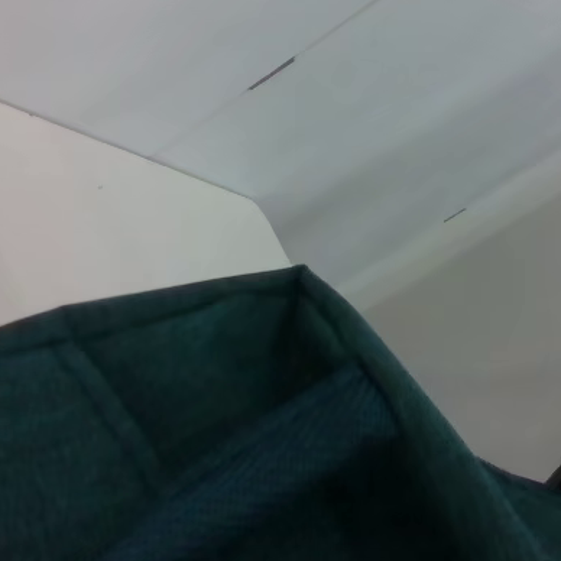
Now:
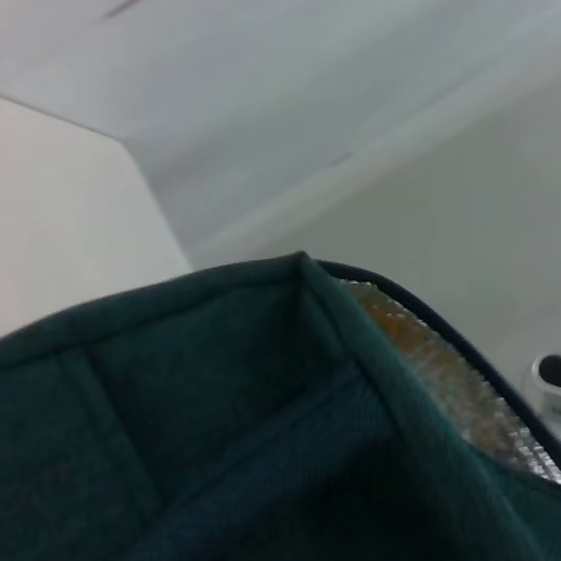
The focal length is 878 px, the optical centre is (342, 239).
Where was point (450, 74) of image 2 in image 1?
[558, 127]
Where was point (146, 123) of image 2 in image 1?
[276, 182]
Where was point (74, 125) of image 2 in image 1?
[214, 185]
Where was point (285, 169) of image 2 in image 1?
[400, 223]
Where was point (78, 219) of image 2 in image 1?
[222, 268]
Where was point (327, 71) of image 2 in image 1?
[440, 129]
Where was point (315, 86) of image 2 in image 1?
[429, 143]
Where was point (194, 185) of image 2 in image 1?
[316, 239]
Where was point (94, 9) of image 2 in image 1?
[238, 83]
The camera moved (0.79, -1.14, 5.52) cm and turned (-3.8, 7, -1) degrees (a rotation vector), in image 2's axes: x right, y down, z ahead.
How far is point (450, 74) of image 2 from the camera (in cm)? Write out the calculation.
In image 1: (558, 127)
Lens distortion: small
With the camera's turn undone = (558, 127) rotated by (3.8, -7, 1) degrees = (451, 73)
Shift in x = 451 − 450 = 1 px, too small to triangulate
Estimated depth ≈ 114.9 cm
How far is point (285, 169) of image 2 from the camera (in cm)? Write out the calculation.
In image 1: (400, 223)
Lens distortion: small
With the camera's turn undone = (400, 223) rotated by (3.8, -7, 1) degrees = (293, 165)
Shift in x = 293 − 285 = 8 px, too small to triangulate
Estimated depth ≈ 118.3 cm
